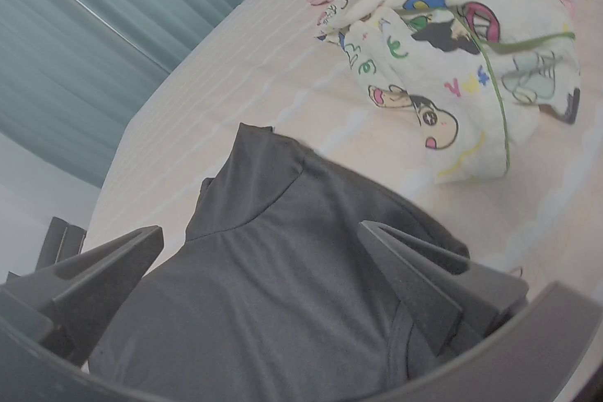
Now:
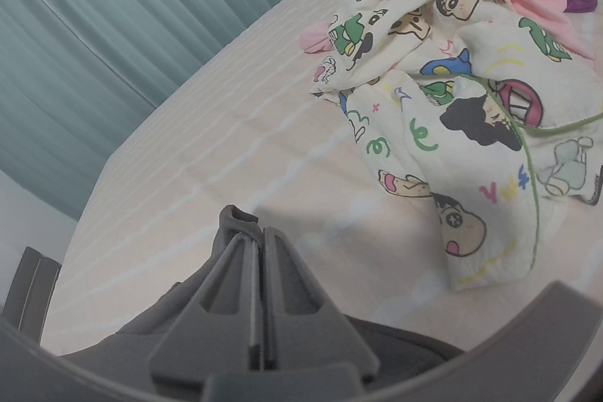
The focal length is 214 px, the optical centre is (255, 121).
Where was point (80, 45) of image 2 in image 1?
[92, 18]
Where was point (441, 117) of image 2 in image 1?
[413, 34]
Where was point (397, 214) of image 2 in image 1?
[386, 123]
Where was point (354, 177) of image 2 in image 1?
[350, 98]
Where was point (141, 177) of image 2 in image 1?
[163, 130]
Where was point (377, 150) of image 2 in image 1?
[366, 70]
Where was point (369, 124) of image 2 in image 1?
[360, 51]
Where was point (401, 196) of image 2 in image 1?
[388, 108]
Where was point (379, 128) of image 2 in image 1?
[367, 52]
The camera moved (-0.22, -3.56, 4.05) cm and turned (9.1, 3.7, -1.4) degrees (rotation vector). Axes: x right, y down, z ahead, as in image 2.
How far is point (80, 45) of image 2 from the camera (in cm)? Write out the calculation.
In image 1: (92, 18)
Lens distortion: too large to triangulate
Estimated depth ≈ 105.6 cm
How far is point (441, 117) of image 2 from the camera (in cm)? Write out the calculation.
In image 1: (413, 34)
Lens distortion: too large to triangulate
Estimated depth ≈ 9.7 cm
